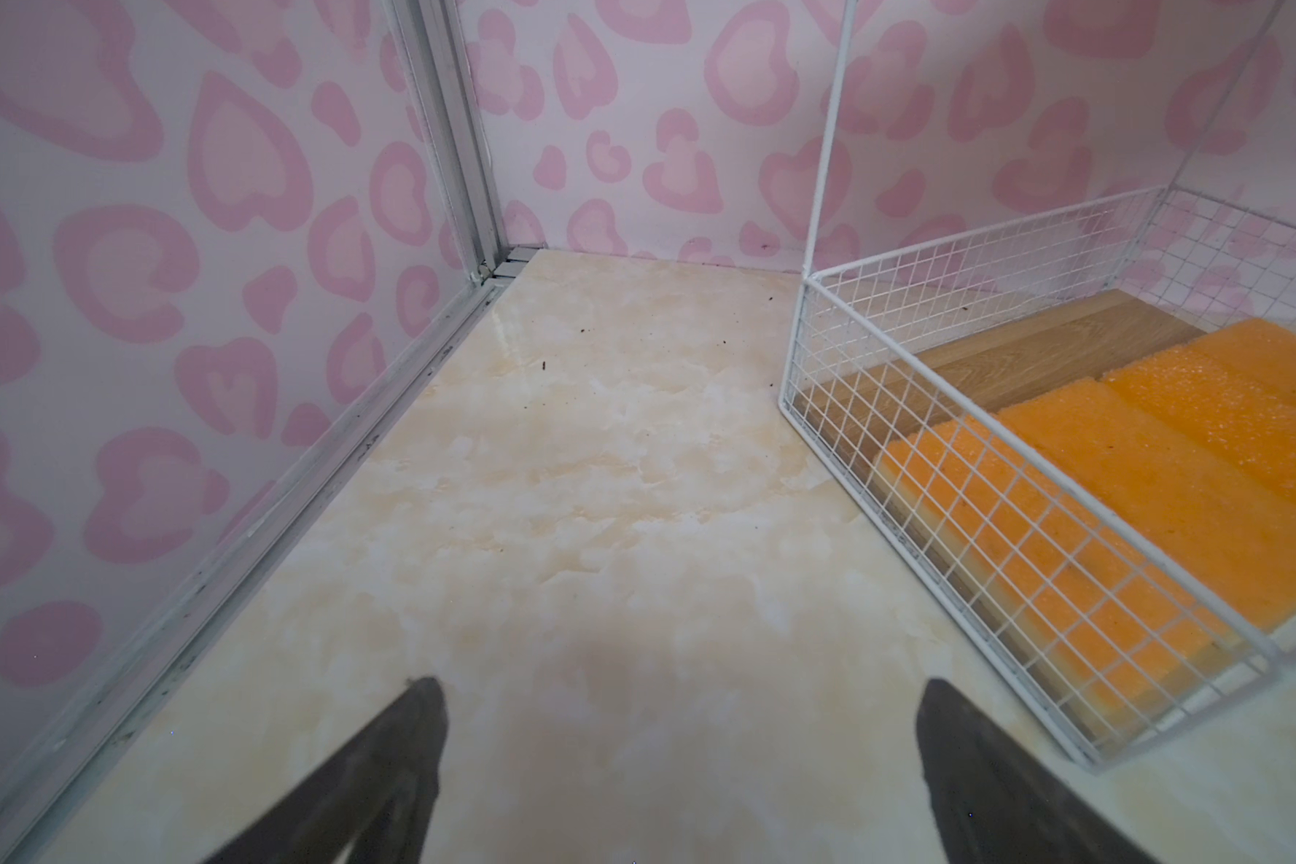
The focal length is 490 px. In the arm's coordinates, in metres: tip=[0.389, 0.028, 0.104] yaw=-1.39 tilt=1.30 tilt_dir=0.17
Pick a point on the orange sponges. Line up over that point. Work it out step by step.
Orange sponges: at (1131, 482)
Spot straight below the gripper: (672, 831)
Offset right in the image ≈ 0.202 m
Offset up in the image ≈ 0.105 m
Image right, in the arm's axes = (cos(yaw), sin(yaw)) = (cos(-1.39), sin(-1.39)) = (0.180, -0.984)
Image up, in the arm's axes = (-sin(yaw), cos(yaw)) = (0.984, 0.180)
Move = offset right × image right + offset up × image up = 0.202 × (0.180, -0.984) + 0.105 × (0.984, 0.180) = (0.140, -0.180) m
New position = tip + move = (0.389, 0.028) + (0.140, -0.180) = (0.529, -0.152) m
Length of the move = √(0.140² + (-0.180)²) = 0.228 m
Lined up before the move (within 0.02 m)? 0.228 ≥ 0.02, so no
